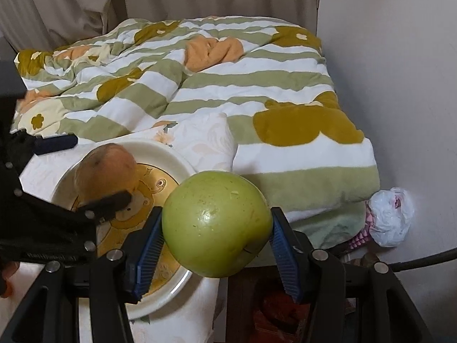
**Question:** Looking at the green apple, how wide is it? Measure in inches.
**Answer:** Around 2.0 in

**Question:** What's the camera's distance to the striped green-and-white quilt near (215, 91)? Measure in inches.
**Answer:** Around 24.8 in

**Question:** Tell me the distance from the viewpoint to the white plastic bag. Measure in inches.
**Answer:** Around 16.4 in

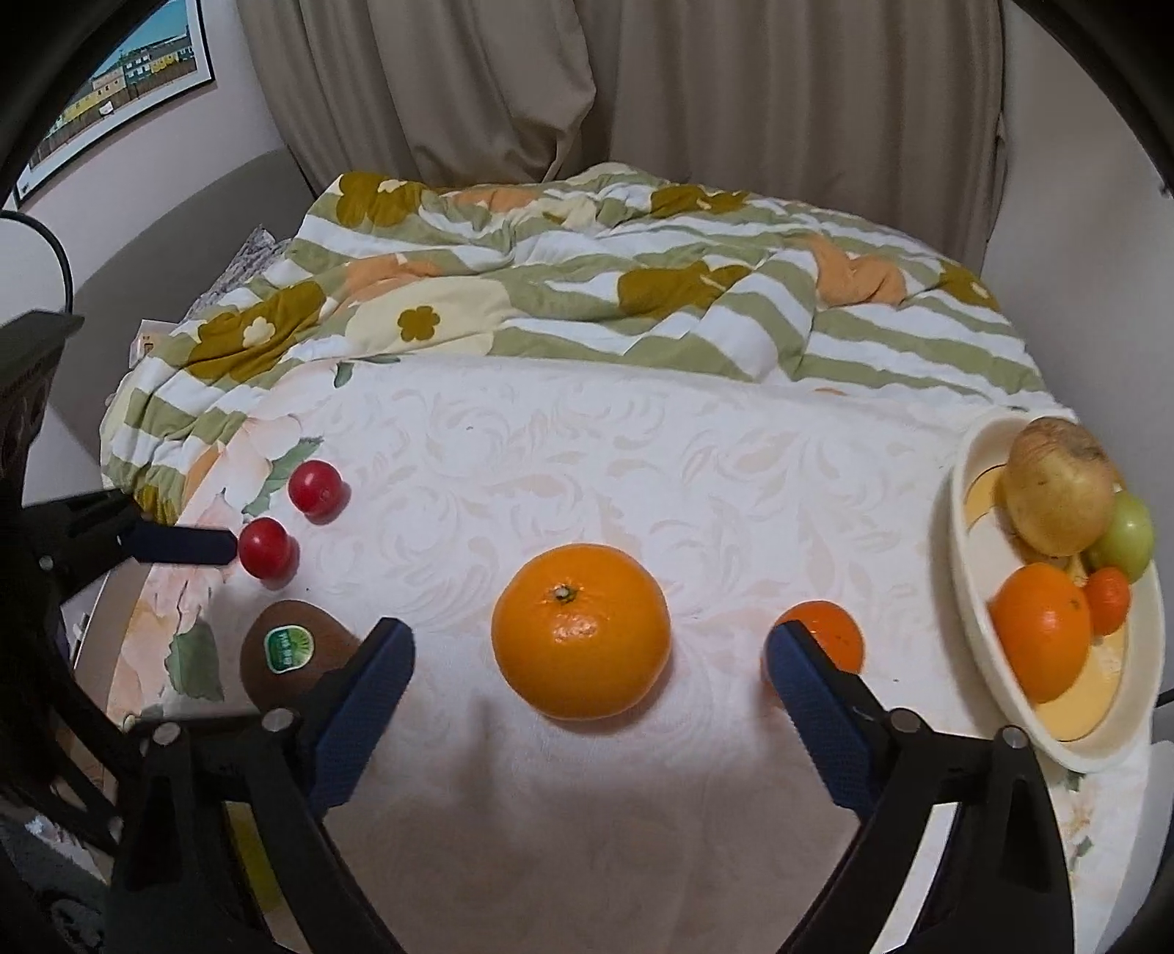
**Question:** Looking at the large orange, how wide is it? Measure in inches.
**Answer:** Around 2.2 in

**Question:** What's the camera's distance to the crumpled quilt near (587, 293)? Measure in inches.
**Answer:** Around 23.8 in

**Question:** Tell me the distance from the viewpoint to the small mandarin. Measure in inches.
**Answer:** Around 5.0 in

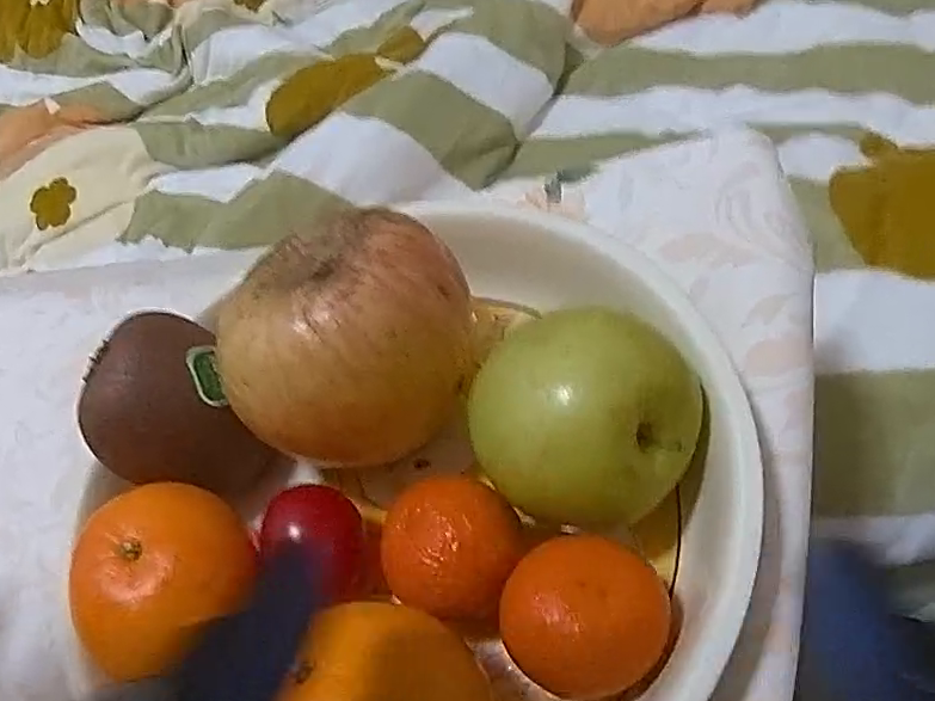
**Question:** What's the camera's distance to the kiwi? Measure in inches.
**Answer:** Around 7.1 in

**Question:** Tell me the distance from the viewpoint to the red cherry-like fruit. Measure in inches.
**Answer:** Around 6.8 in

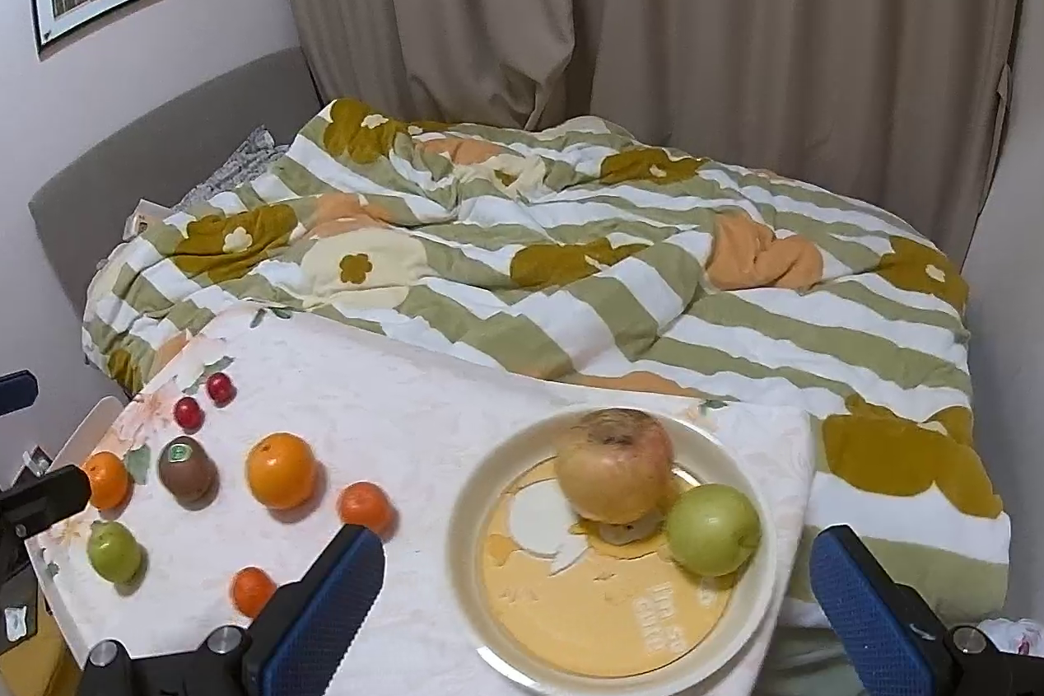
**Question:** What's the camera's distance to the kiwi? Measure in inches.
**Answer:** Around 12.2 in

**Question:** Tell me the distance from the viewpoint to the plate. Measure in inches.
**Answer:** Around 9.5 in

